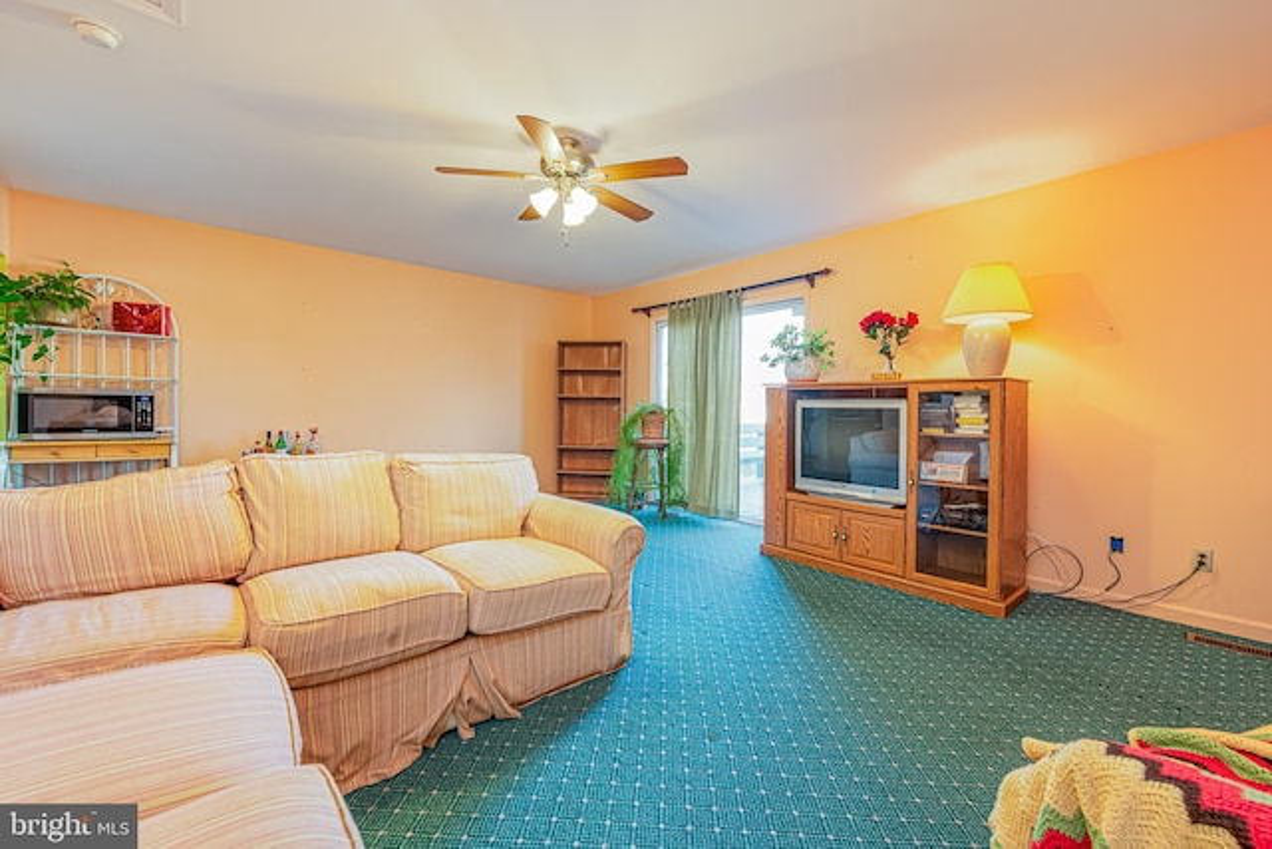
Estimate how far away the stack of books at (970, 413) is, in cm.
289.1
